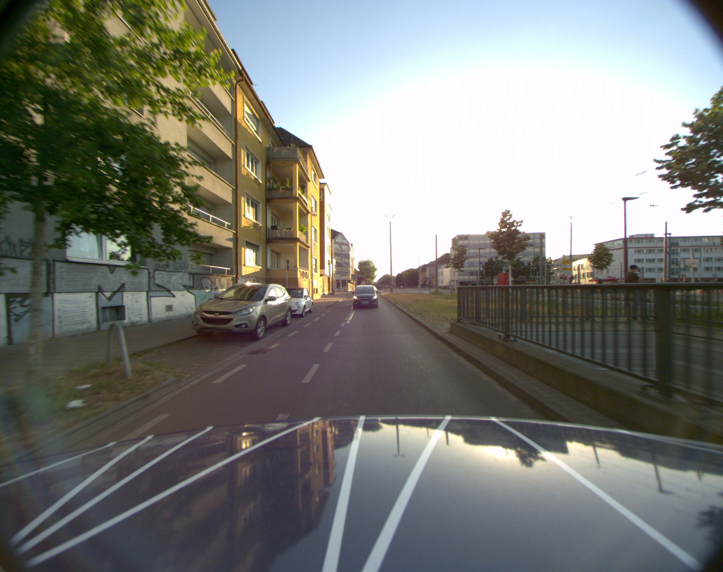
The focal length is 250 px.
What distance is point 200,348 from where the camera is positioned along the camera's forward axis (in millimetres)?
6724

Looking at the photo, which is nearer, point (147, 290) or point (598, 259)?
point (147, 290)

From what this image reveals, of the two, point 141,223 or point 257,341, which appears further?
point 257,341

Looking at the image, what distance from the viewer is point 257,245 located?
19101 millimetres

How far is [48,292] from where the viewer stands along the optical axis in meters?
6.56

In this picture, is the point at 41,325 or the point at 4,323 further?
the point at 41,325

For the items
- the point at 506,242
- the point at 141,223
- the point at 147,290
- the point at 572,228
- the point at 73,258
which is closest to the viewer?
the point at 141,223

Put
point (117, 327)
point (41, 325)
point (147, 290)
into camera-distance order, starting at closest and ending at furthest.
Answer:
1. point (41, 325)
2. point (117, 327)
3. point (147, 290)

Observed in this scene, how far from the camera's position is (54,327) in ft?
22.1

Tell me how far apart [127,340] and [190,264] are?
16.7 feet

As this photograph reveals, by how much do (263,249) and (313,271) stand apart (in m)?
6.18

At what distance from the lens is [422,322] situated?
10644 mm

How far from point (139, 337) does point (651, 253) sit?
11674 centimetres

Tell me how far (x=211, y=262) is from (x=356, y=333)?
37.5ft

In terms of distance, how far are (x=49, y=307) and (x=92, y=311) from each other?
104 cm

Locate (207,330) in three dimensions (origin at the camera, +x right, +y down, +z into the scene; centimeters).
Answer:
(-407, 109, 666)

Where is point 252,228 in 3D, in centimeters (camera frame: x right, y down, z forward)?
(-801, -436, 1846)

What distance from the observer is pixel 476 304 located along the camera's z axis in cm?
595

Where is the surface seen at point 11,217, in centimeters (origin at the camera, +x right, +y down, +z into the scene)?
(-357, -73, 258)

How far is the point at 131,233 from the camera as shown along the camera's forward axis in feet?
13.0

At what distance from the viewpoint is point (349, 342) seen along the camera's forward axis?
25.0 feet

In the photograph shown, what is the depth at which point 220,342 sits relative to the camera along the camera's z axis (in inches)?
296

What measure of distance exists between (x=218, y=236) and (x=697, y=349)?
18448mm
